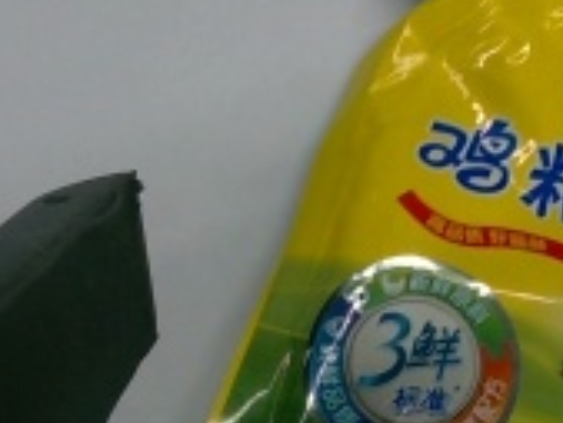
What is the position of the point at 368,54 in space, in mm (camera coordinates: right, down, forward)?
(23, -41, 189)

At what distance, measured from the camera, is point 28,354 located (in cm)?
7.4

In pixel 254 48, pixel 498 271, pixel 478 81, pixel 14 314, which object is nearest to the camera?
pixel 14 314

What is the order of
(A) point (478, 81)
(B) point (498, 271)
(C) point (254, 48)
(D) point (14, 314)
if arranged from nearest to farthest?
(D) point (14, 314)
(B) point (498, 271)
(A) point (478, 81)
(C) point (254, 48)

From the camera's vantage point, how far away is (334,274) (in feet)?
0.494

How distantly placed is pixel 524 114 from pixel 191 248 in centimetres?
8.3

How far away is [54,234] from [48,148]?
4.18 inches

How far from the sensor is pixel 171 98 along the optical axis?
187 mm

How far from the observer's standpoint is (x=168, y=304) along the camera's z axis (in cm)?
16.6

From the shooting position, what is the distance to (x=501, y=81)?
16.8cm

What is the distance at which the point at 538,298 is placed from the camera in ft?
0.465

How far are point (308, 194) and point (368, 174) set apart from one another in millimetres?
15

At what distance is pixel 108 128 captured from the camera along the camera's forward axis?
0.607 feet

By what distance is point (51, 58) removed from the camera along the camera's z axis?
0.194 meters

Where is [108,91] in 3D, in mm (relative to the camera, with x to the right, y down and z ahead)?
(-41, -29, 189)

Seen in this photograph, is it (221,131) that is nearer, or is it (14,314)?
(14,314)

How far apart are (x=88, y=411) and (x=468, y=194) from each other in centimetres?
9.7

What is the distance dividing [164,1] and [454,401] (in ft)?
0.421

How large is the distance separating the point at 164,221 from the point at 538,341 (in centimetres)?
8.8

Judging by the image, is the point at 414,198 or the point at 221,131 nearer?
the point at 414,198

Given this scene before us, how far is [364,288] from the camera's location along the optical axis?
147mm

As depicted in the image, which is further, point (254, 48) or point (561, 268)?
point (254, 48)

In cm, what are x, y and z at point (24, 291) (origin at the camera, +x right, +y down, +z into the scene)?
(-2.4, 0.8, 7.4)
